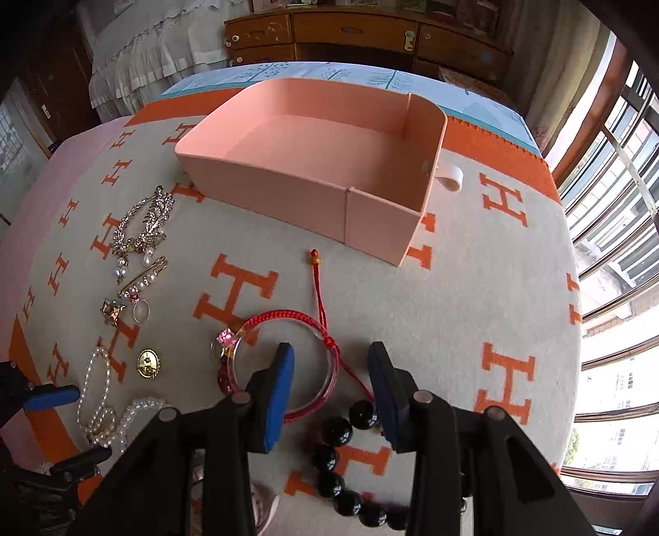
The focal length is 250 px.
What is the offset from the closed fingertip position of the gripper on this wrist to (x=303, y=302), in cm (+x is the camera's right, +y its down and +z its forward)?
(-1.6, -2.6, 1.0)

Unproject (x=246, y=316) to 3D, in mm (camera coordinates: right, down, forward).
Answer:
(-48, 18, 137)

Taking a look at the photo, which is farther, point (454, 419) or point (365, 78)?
point (365, 78)

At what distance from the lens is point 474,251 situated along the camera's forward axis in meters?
0.149

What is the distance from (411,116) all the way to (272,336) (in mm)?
196

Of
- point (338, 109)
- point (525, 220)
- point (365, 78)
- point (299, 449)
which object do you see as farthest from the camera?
point (365, 78)

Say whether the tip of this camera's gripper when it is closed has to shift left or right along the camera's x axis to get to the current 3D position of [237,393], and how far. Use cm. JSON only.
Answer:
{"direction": "left", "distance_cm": 3.2}

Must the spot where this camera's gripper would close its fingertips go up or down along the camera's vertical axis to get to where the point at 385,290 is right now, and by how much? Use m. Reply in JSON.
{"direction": "up", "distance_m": 0.033}

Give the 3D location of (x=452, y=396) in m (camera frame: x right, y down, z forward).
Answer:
(0.066, 0.061, 0.115)

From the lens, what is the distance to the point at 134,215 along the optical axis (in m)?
0.175

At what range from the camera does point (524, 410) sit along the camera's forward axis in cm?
10.6

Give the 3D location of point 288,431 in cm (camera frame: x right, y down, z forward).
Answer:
(-2.2, 7.5, 11.3)

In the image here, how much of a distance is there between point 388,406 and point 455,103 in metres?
0.351

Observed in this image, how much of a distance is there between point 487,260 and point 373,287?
8.4 cm

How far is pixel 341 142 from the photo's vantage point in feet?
0.625

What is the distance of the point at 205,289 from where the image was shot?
144mm

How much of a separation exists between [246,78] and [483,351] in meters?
0.454

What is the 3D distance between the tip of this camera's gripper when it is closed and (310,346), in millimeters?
12

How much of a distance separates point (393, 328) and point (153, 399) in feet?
0.502

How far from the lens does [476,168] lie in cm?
18.1

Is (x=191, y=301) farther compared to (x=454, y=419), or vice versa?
(x=191, y=301)

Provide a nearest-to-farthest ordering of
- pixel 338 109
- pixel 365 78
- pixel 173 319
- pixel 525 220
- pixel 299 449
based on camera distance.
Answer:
pixel 299 449 < pixel 173 319 < pixel 525 220 < pixel 338 109 < pixel 365 78

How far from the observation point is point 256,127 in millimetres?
205

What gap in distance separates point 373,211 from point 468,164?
0.475ft

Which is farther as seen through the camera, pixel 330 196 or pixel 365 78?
pixel 365 78

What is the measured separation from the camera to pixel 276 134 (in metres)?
0.198

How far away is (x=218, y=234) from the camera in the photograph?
0.160 metres
